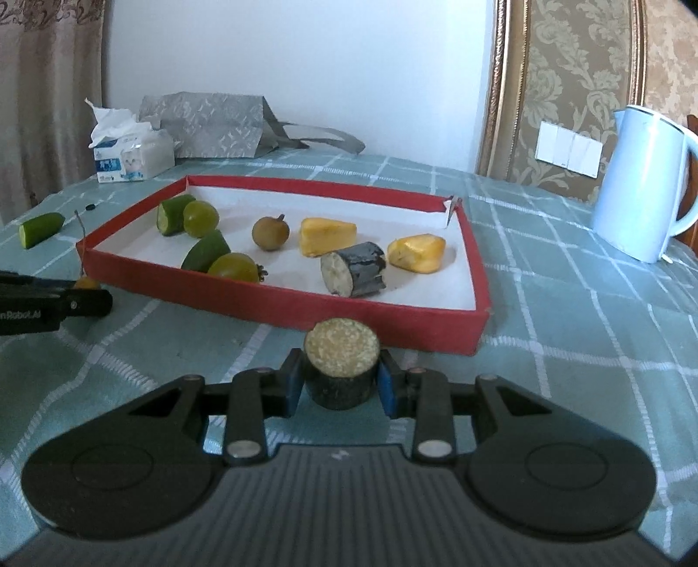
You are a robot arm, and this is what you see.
the small brown fruit seen at 270,233 est. width:
0.03 m
nearest pick (the red tray seen at 454,331, the small brown fruit seen at 270,233):
the red tray
